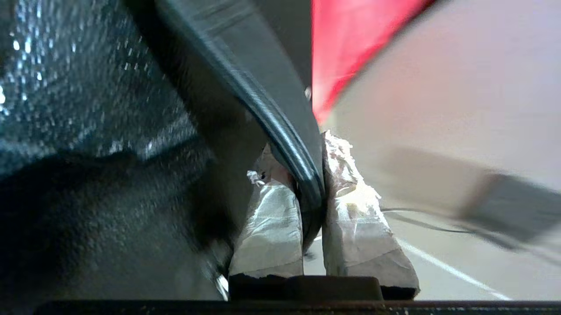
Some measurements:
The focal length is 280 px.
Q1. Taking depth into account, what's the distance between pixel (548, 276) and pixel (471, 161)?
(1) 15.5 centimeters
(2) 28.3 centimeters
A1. (2) 28.3 centimeters

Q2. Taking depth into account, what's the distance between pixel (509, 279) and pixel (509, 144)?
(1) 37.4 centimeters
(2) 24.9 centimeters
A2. (1) 37.4 centimeters

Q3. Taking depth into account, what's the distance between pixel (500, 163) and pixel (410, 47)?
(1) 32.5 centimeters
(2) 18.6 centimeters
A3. (2) 18.6 centimeters

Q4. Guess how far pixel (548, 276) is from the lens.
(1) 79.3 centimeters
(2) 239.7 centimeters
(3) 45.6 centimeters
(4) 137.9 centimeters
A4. (3) 45.6 centimeters

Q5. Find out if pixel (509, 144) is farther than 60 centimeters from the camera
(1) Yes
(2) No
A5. (2) No

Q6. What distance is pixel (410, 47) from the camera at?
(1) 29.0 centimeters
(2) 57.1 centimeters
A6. (1) 29.0 centimeters

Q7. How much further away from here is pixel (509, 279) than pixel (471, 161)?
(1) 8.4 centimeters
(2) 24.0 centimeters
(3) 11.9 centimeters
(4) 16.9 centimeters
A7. (4) 16.9 centimeters

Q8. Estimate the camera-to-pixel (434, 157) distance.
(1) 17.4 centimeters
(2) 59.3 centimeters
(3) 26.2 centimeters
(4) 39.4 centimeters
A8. (4) 39.4 centimeters

